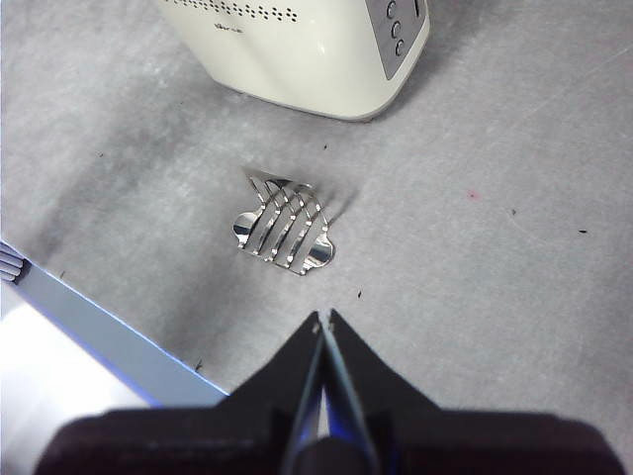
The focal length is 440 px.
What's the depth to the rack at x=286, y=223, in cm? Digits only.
44.1

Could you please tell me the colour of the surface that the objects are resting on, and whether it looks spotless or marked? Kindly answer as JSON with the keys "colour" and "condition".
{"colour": "grey", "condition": "marked"}

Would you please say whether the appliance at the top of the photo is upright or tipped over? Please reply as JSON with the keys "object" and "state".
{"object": "appliance", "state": "upright"}

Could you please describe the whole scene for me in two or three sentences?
A cream appliance with a grey button panel, which looks like a toaster, is partly visible at the top of the photo. Near the middle is a shiny metal object with several curved bars, resembling a small rack. The dark gripper reaches in from the bottom, and a bluish-grey edge with a bright white area beyond it can be seen at the lower left.

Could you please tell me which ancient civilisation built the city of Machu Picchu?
Machu Picchu was built by the Inca civilisation.

